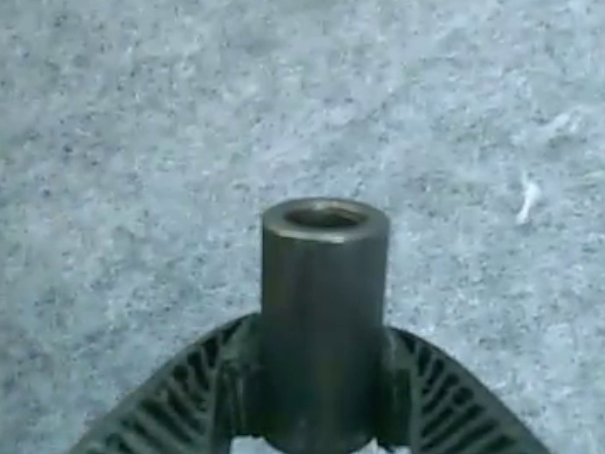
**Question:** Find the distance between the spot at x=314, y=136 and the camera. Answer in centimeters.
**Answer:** Around 19.8 centimeters.

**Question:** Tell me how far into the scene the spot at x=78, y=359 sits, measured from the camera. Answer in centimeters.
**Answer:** Around 20.5 centimeters.

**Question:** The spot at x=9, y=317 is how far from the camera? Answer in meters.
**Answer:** Around 0.213 meters.

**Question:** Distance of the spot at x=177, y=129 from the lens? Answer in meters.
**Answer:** Around 0.209 meters.

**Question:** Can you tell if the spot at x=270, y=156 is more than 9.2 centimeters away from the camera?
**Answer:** Yes.

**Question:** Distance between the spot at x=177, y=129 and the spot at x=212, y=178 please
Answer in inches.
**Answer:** Around 0.7 inches.

